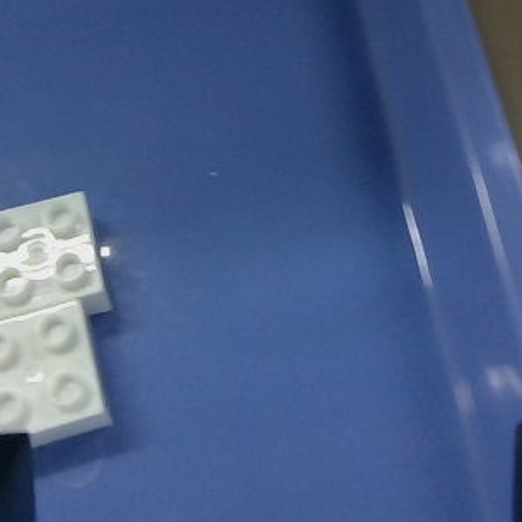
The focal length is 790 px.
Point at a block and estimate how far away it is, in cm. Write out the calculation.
Pixel: (38, 386)
Endpoints: (19, 316), (48, 443)
Span in pixels = sqrt((48 - 19)^2 + (443 - 316)^2) = 130 px
Physical span ≈ 3.5 cm
Depth = focal length * physical span / span in pixels = 790 * 3.5 / 130 = 21.3 cm
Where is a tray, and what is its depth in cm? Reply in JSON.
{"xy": [215, 40], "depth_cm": 28.2}
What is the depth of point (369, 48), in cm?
27.7
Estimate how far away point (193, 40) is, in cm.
28.2
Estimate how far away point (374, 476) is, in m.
0.217
